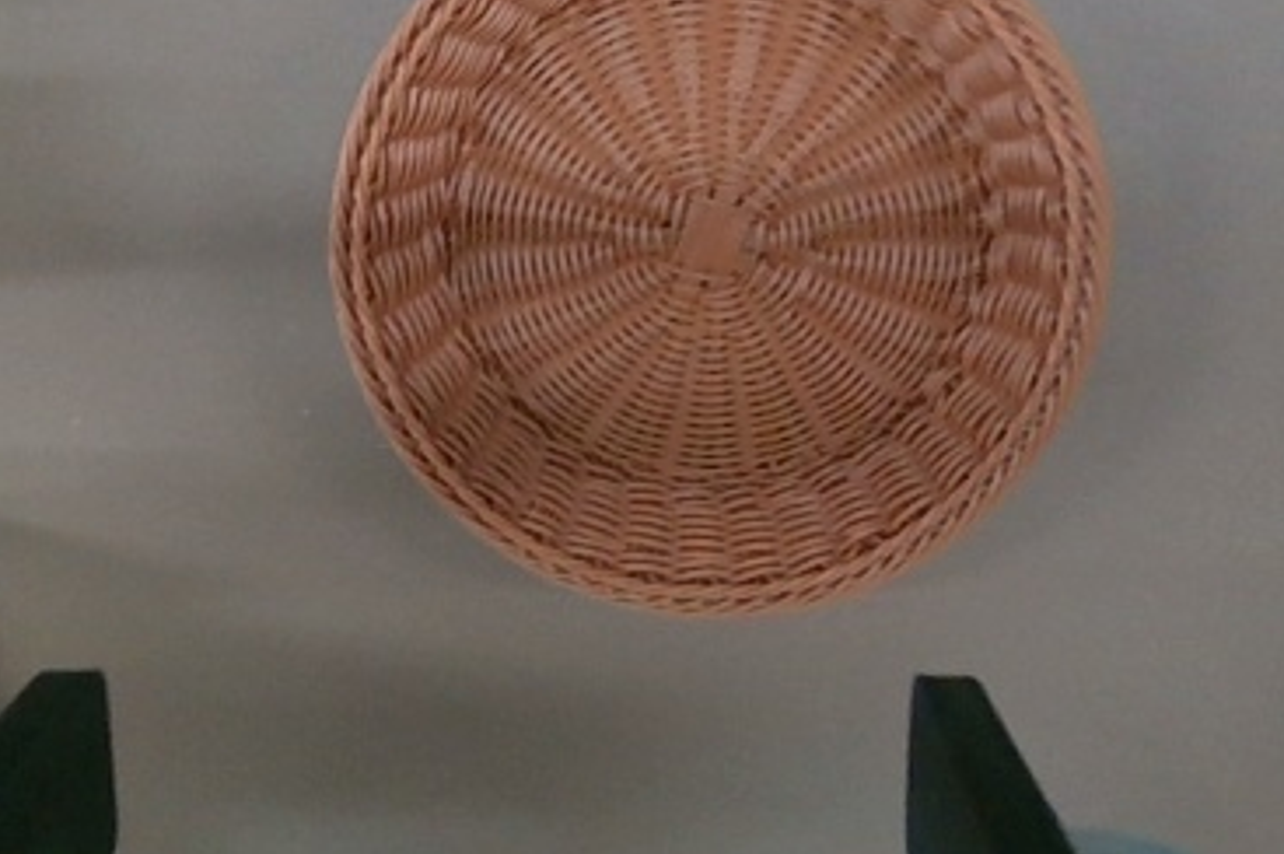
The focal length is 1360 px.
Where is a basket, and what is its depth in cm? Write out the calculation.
Location: (725, 190)
Edges: (334, 234), (1107, 234)
Size in pixels = 1107 - 334 = 773 px
Physical size ≈ 29.0 cm
Depth = focal length · physical size / size in pixels = 1360 · 29.0 / 773 = 51.0 cm
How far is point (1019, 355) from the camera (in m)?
0.529
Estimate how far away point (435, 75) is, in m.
0.519
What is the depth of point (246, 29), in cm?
56.0
